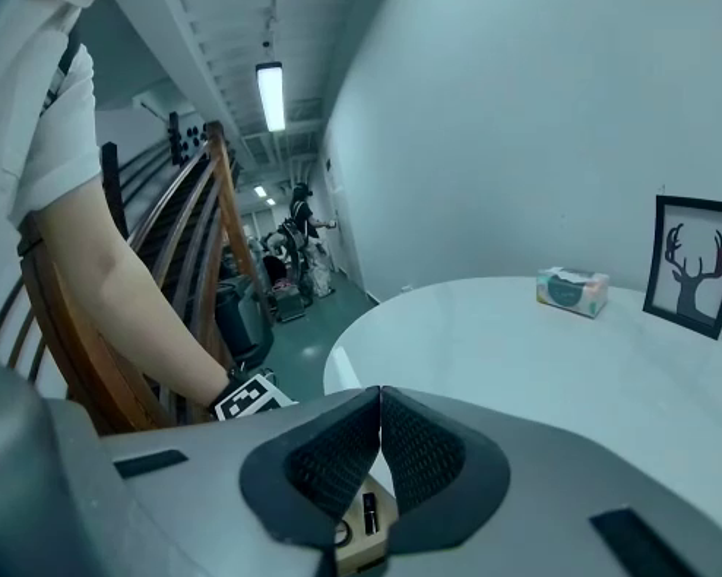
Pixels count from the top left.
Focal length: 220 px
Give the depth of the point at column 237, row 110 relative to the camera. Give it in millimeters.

1993mm

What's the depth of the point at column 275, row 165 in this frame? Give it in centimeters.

365cm

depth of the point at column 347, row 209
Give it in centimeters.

244cm

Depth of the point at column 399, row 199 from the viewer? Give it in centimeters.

124cm

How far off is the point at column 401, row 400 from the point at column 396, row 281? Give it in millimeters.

1622mm

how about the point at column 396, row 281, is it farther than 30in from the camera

yes

